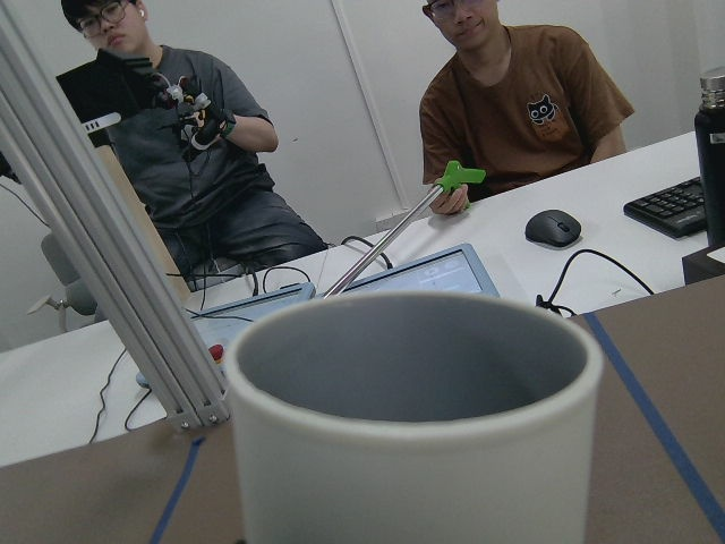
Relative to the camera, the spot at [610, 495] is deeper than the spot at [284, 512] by 9 inches.
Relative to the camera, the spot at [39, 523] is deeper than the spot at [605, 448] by 6 inches.
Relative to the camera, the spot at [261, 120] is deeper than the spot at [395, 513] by 59 inches.
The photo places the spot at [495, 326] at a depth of 6 inches.
